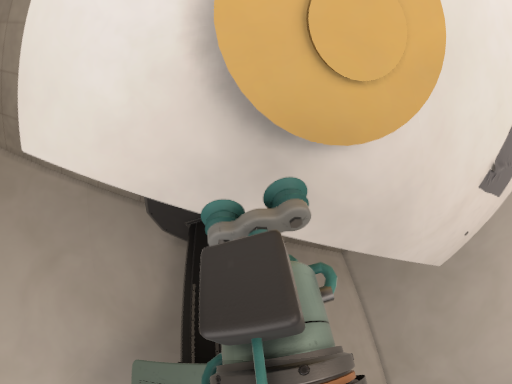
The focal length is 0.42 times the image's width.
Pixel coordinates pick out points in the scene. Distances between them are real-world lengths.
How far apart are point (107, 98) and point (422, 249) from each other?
0.85 m

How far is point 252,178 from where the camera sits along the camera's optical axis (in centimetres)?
28.2

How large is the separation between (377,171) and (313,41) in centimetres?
23.7

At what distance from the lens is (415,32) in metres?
0.12

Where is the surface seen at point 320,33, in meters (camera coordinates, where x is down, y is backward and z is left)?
(-0.122, -0.129, -0.050)

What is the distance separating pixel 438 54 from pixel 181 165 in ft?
1.09

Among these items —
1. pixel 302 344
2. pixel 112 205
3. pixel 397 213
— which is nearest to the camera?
pixel 302 344

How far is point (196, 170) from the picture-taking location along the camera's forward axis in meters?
0.26

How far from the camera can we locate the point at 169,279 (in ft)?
3.18

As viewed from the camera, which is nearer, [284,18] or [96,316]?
[284,18]

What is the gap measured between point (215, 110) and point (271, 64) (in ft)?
0.29

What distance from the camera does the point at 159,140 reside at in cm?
23.0

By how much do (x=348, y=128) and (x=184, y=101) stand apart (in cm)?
17.1

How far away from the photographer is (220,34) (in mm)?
128

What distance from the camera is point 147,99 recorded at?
7.71 inches

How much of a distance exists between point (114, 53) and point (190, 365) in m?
0.58

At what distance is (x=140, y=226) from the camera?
1098 mm

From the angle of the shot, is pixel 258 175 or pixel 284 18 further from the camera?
pixel 258 175

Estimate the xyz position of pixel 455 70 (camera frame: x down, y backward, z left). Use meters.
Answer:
(-0.185, -0.186, -0.303)

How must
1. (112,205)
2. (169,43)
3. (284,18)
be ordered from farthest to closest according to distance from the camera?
(112,205) > (169,43) > (284,18)

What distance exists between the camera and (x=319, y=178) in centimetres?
29.5

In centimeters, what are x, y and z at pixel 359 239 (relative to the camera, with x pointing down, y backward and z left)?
(10.3, -41.9, -22.3)

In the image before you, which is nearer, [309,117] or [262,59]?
[262,59]
